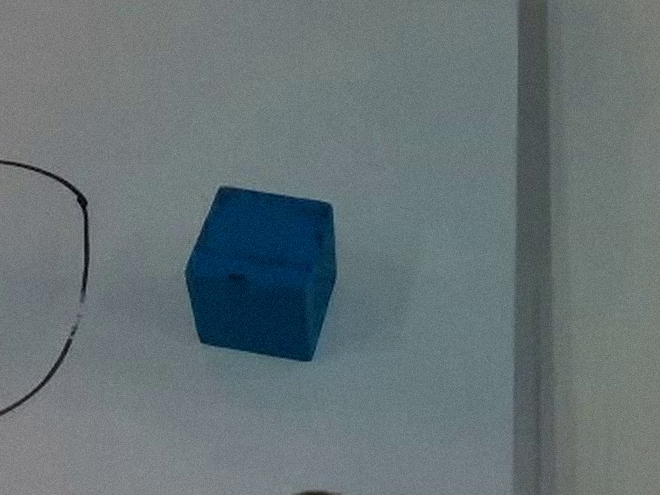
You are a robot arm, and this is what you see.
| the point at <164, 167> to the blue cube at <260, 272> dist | 14 centimeters |
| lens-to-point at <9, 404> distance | 45 centimeters |
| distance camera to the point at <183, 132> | 56 centimeters |
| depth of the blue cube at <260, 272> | 43 centimeters |
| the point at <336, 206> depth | 52 centimeters |
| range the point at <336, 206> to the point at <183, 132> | 10 centimeters |
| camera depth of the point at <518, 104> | 56 centimeters |
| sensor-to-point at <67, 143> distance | 56 centimeters |
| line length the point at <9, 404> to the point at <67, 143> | 16 centimeters |
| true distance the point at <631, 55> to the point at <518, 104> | 8 centimeters |
